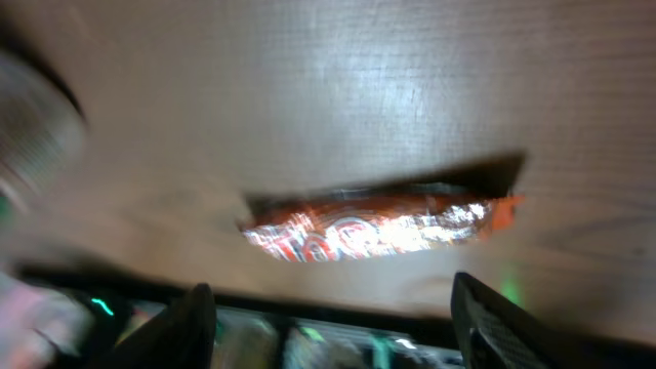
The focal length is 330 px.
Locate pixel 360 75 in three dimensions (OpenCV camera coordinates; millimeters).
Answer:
(15, -46, 142)

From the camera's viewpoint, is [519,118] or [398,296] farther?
[398,296]

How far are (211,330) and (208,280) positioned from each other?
33.6 centimetres

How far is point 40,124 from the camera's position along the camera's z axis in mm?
175

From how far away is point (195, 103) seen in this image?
0.571ft

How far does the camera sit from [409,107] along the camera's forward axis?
0.149m

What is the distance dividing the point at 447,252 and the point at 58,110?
25.9 cm

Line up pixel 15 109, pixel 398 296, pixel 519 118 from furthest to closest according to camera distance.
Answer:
pixel 398 296 → pixel 15 109 → pixel 519 118

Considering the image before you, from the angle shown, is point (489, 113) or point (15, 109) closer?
point (489, 113)

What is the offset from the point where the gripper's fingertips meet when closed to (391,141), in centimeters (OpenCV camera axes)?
(3.3, -5.6, 7.3)

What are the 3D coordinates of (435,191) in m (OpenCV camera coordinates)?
(0.062, 0.005, 0.186)

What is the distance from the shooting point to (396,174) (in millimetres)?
186

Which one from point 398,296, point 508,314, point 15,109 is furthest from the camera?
point 398,296

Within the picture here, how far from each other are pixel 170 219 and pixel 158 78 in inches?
6.23

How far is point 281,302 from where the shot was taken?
1.310 ft

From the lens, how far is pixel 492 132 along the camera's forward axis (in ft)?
0.495

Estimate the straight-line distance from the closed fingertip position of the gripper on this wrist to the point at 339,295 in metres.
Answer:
0.264

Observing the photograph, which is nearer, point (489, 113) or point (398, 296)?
point (489, 113)

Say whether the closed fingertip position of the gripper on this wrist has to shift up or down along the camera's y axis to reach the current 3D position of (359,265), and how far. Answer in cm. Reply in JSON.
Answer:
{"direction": "down", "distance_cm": 3.6}

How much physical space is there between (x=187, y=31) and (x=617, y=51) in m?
0.164

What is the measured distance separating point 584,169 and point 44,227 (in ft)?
1.606

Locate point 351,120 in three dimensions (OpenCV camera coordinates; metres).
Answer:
(0.013, -0.030, 0.162)

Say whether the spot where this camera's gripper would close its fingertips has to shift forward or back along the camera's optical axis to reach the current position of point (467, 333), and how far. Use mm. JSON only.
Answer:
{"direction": "back", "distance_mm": 17}

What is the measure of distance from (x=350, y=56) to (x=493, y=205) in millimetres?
111

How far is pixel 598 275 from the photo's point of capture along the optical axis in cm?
22.3

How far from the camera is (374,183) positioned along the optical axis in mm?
196

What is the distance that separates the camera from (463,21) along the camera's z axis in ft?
0.382
